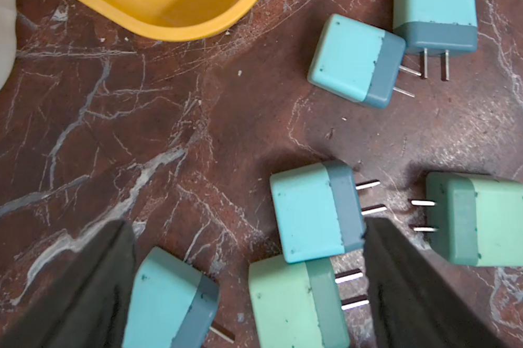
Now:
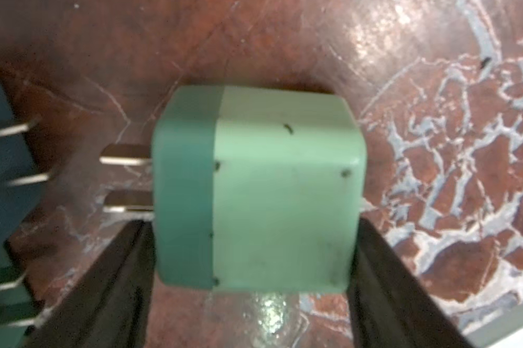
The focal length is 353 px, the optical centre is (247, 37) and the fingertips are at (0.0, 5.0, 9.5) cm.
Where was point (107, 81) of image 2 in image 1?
[388, 169]
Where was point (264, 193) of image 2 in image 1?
[493, 205]
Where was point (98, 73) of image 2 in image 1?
[384, 165]
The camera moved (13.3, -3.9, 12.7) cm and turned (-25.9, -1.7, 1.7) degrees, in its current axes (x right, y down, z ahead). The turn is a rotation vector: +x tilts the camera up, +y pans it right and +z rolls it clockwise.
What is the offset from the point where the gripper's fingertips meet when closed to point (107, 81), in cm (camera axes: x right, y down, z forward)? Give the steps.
Same point in image 1: (388, 169)
Lens distortion: small
With the camera's turn undone = (388, 169) rotated by (25.9, 1.7, -1.7) degrees = (393, 0)
Parallax in x = 393 - 107 = 286 px
Pixels from centre = 393 - 247 = 146 px
Depth = (focal length · move right - pixels from centre · move ahead) / parallax = (353 · 13.3 - 146 · 12.7) / 286 = (4694.9 - 1854.2) / 286 = 2840.7 / 286 = 9.9 cm
Right of the camera ≈ -4.0 cm
Down from the camera ≈ 1.1 cm
From the fingertips = (right, down, depth) - fingertips = (-4.0, 1.1, 9.9) - (0.0, 5.0, 9.5) = (-4.0, -3.9, 0.4) cm
Would closing now pinch that exact spot? no
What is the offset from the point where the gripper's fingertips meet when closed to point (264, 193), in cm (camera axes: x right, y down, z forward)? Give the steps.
Same point in image 1: (493, 205)
Lens distortion: small
With the camera's turn undone = (493, 205) rotated by (25.9, 1.7, -1.7) degrees = (487, 29)
Parallax in x = 487 - 264 = 223 px
Pixels from centre = 487 - 247 = 240 px
Depth = (focal length · move right - pixels from centre · move ahead) / parallax = (353 · 13.3 - 240 · 12.7) / 223 = (4694.9 - 3048) / 223 = 1646.9 / 223 = 7.4 cm
Right of the camera ≈ 0.4 cm
Down from the camera ≈ 3.0 cm
From the fingertips = (right, down, depth) - fingertips = (0.4, 3.0, 7.4) - (0.0, 5.0, 9.5) = (0.4, -2.0, -2.1) cm
Would closing now pinch that exact spot? no
